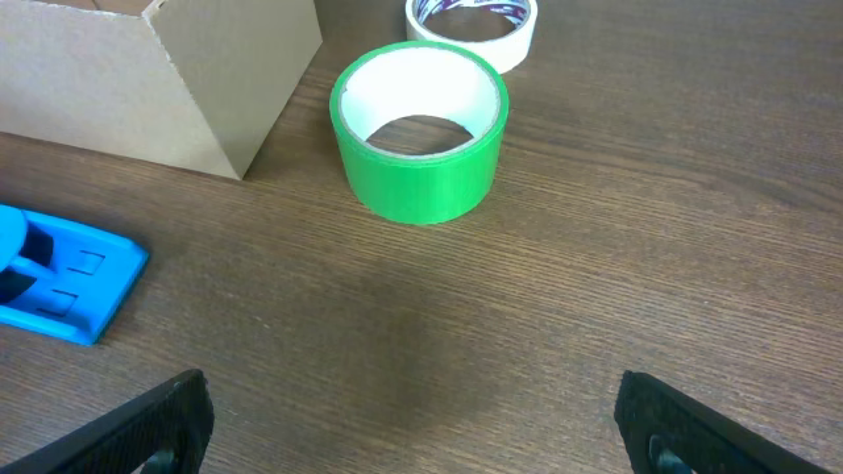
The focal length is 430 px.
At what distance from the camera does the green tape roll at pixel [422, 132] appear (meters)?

0.270

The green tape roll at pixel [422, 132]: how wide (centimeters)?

8.4

